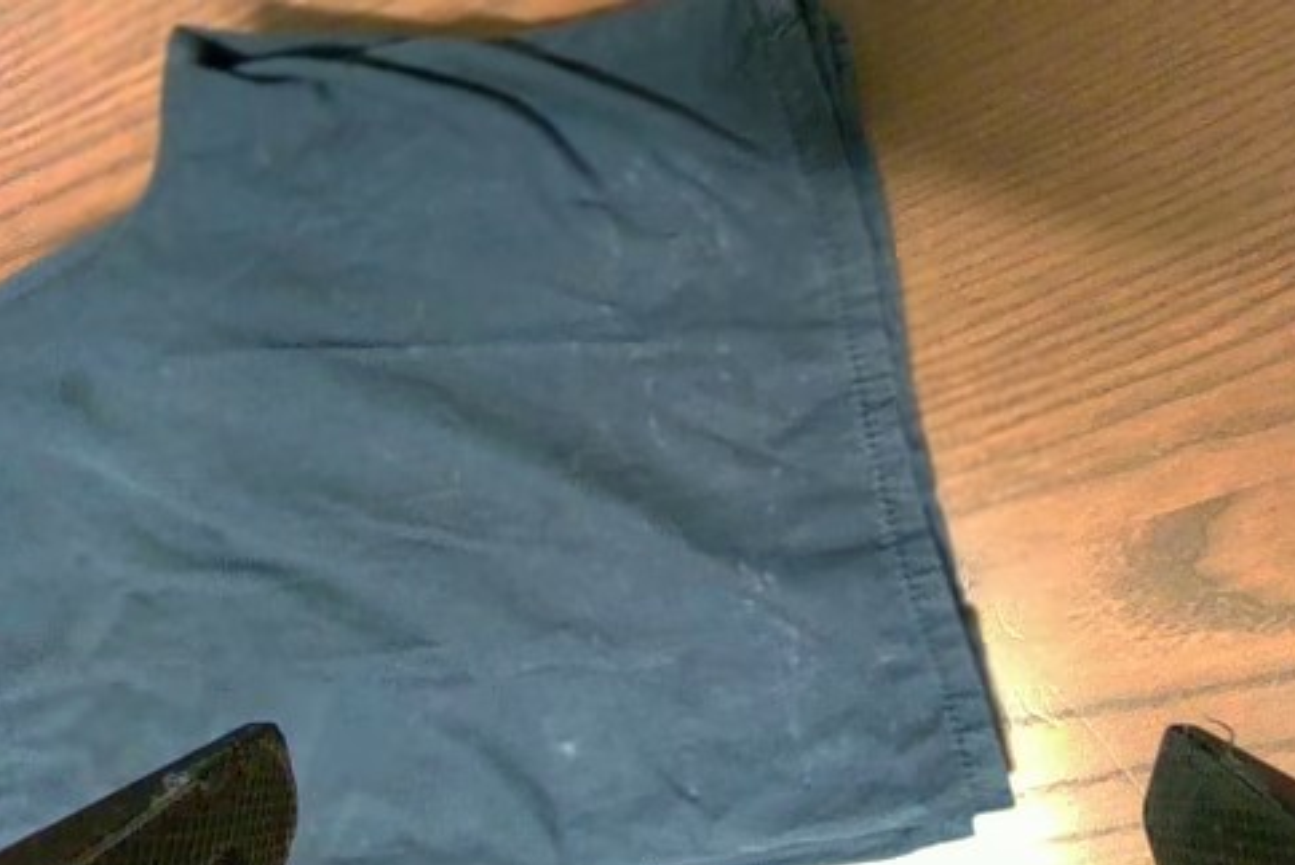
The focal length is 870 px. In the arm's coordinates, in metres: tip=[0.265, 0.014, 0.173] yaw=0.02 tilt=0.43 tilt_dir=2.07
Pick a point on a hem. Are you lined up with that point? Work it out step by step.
Hem: pixel (911, 502)
Spot straight below the gripper: (839, 557)
Gap right in the picture ≈ 0.022 m
Gap up in the picture ≈ 0.019 m
Picture right, in the arm's axes = (cos(yaw), sin(yaw)) = (cos(0.02), sin(0.02)) = (1.000, 0.020)
Picture up, in the arm's axes = (-sin(yaw), cos(yaw)) = (-0.020, 1.000)
Move = gap right × picture right + gap up × picture up = 0.022 × (1.000, 0.020) + 0.019 × (-0.020, 1.000) = (0.022, 0.019) m
Goal = tip + move = (0.265, 0.014) + (0.022, 0.019) = (0.287, 0.033) m
Distance to move = √(0.022² + 0.019²) = 0.029 m
Lined up (within 0.02 m)? 0.029 ≥ 0.02, so no
